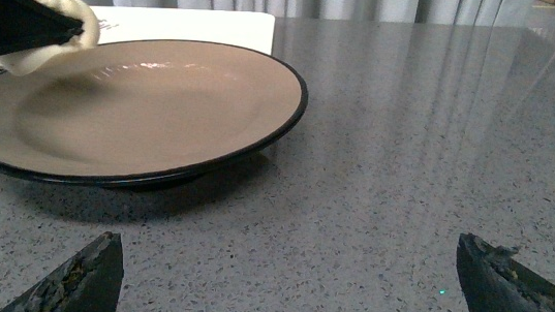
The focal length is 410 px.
Input: What advance is still needed to bring the fingertips level with the point at pixel <47, 57>, in centimetres?
Output: 20.3
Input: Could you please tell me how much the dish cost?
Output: I can't tell from the photo.
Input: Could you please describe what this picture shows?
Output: A shallow beige dish with a dark rim sits on a speckled grey surface, with a pale object and something black at the upper left, a white flat item behind, and dark gripper tips at the bottom corners.
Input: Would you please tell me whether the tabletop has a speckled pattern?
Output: Yes, it is speckled.
